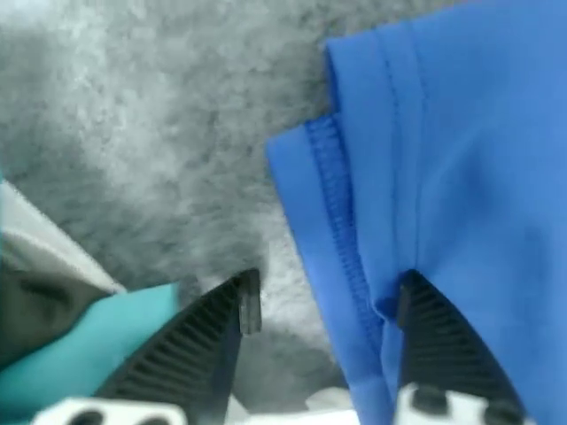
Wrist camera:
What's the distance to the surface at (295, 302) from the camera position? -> 12.5 cm
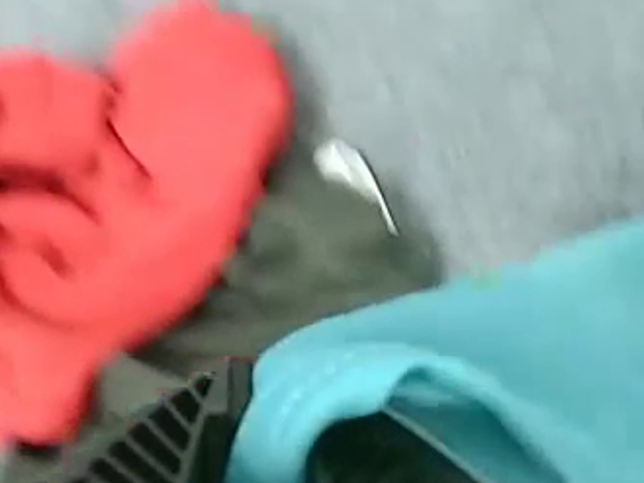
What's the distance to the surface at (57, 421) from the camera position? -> 30.2 cm
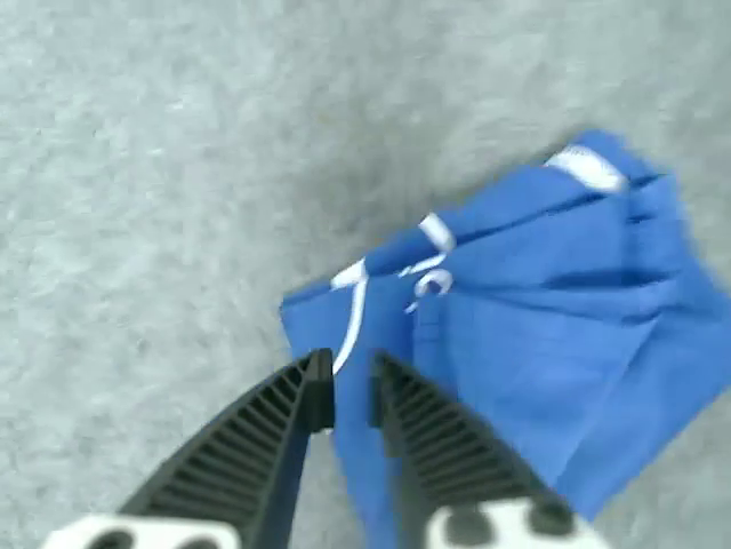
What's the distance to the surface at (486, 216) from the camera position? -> 22.4 cm
